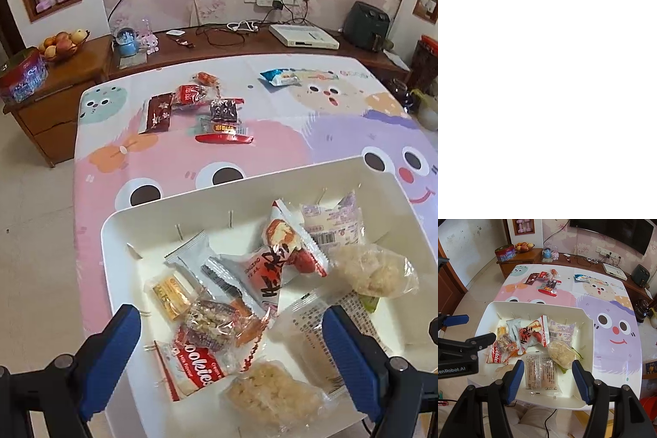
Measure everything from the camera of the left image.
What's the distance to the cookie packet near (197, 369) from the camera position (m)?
0.231 meters
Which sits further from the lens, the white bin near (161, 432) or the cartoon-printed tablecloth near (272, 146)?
The cartoon-printed tablecloth
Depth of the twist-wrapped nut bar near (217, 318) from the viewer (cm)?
22.6 centimeters
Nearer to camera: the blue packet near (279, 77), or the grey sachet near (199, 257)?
The grey sachet
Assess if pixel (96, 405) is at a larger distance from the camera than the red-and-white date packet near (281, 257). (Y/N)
N
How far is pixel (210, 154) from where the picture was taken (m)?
0.368 meters
